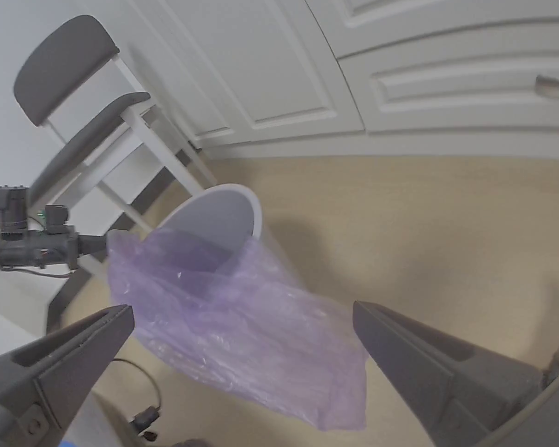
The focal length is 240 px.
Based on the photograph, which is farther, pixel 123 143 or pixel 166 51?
pixel 166 51

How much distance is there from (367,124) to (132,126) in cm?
49.1

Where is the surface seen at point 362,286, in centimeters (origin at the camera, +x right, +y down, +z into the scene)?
(14.3, 10.7, 40.5)

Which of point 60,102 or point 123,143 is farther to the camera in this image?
point 60,102

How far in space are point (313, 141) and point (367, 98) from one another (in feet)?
0.728

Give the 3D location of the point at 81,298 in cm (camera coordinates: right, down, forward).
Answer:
(-88.2, 38.0, 85.0)

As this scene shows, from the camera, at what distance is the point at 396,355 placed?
7.4 centimetres

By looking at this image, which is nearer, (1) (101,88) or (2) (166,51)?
(2) (166,51)

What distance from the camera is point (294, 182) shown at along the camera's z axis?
67.2cm

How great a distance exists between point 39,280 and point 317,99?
1.348 m

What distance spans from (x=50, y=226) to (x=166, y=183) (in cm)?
94.2

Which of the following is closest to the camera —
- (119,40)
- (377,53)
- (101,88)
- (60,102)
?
(377,53)

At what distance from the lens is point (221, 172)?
94.2cm

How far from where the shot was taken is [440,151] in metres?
0.462

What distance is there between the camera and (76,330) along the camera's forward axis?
0.058m

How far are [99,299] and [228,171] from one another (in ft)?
2.452

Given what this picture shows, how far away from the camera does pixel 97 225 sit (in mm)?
939

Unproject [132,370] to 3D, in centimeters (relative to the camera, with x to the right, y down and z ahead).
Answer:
(-34.9, 38.7, 48.8)

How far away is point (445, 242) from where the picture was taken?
1.220 ft

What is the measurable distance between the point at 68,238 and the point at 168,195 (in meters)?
0.851

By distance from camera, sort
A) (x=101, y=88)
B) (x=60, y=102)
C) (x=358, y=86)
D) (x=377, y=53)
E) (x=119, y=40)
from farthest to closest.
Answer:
(x=101, y=88) → (x=119, y=40) → (x=60, y=102) → (x=358, y=86) → (x=377, y=53)

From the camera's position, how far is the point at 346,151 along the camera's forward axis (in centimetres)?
61.2

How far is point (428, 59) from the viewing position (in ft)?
1.029
